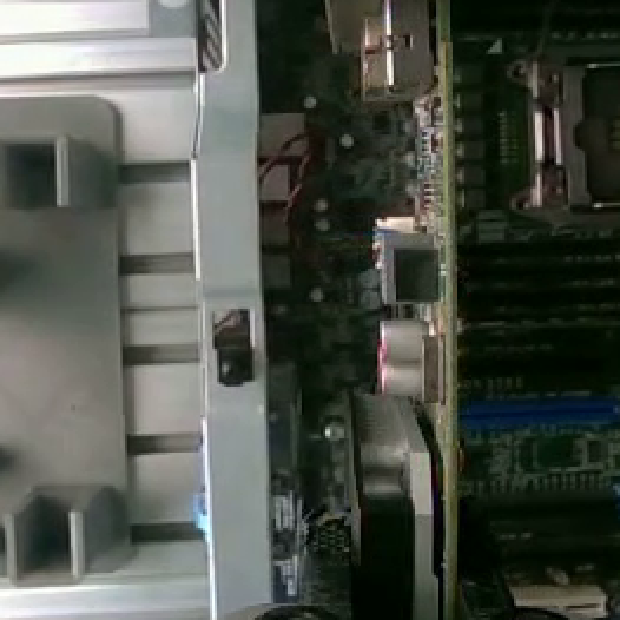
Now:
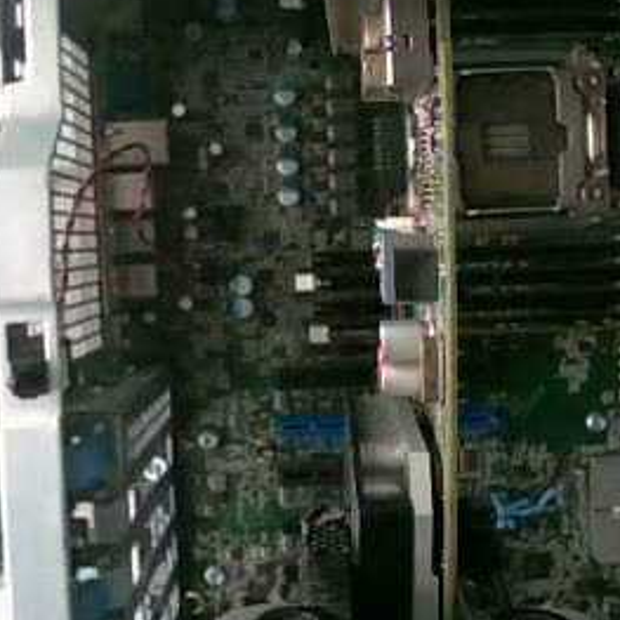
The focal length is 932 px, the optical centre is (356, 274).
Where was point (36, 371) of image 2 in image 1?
[243, 358]
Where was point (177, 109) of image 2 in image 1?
[309, 102]
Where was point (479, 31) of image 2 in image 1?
[603, 26]
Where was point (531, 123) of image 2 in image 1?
out of view
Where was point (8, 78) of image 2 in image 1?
[201, 68]
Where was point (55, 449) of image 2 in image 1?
[261, 436]
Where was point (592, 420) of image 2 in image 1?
out of view
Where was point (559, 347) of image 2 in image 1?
out of view
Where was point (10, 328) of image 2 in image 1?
[215, 316]
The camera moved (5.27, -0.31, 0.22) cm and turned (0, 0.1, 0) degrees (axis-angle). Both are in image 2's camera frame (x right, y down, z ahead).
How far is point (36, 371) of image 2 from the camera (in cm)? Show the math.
In image 1: (243, 358)
Lens distortion: small
With the camera's turn undone = (243, 358) rotated by (0, -0.1, 0) degrees = (241, 358)
Shift in x = 241 − 36 = 205 px
Pixels from centre = 241 − 356 = -115 px
Depth = (focal length × move right − pixels from centre × move ahead) ÷ shift = (932 × 5.27 − (-115) × 0.22) ÷ 205 = (4911.64 − (-25.3)) ÷ 205 = 4936.94 ÷ 205 = 24.1 cm
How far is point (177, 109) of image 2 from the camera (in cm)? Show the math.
In image 1: (309, 102)
Lens distortion: small
With the camera's turn undone = (309, 102) rotated by (0, -0.1, 0) degrees = (307, 102)
Shift in x = 307 − 177 = 130 px
Pixels from centre = 307 − 356 = -49 px
Depth = (focal length × move right − pixels from centre × move ahead) ÷ shift = (932 × 5.27 − (-49) × 0.22) ÷ 130 = (4911.64 − (-10.78)) ÷ 130 = 4922.42 ÷ 130 = 37.9 cm
